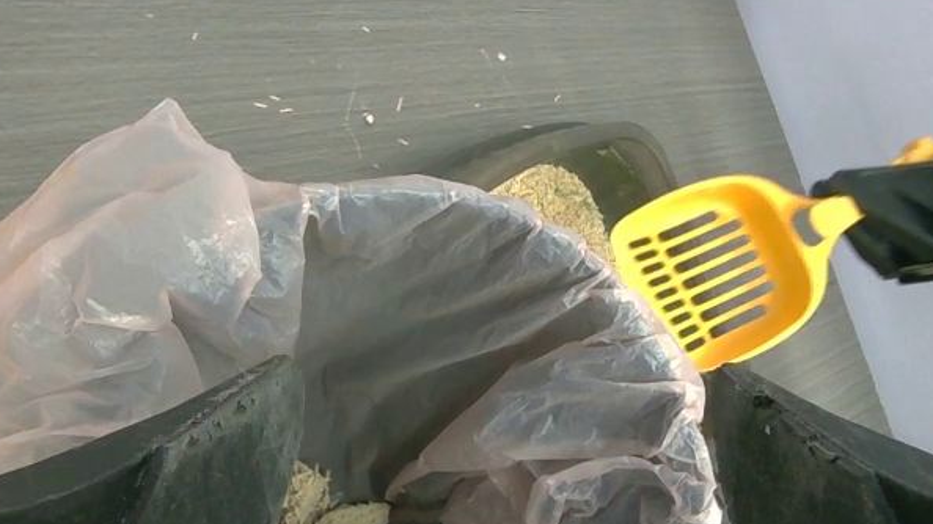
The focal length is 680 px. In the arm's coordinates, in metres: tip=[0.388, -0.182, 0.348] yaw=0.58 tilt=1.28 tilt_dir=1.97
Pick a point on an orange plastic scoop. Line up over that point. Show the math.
Orange plastic scoop: pixel (721, 248)
Where the gripper would land: (228, 477)
Offset right in the picture ≈ 0.228 m
Offset up in the picture ≈ 0.131 m
Picture right, in the arm's axes = (cos(yaw), sin(yaw)) = (cos(0.58), sin(0.58)) = (0.836, 0.548)
Picture up, in the arm's axes = (-sin(yaw), cos(yaw)) = (-0.548, 0.836)
Move = offset right · picture right + offset up · picture up = 0.228 · (0.836, 0.548) + 0.131 · (-0.548, 0.836) = (0.119, 0.234) m
Goal = tip + move = (0.388, -0.182) + (0.119, 0.234) = (0.507, 0.052) m
Distance to move = √(0.119² + 0.234²) = 0.263 m
Lined up already (within 0.02 m)? 0.263 ≥ 0.02, so no
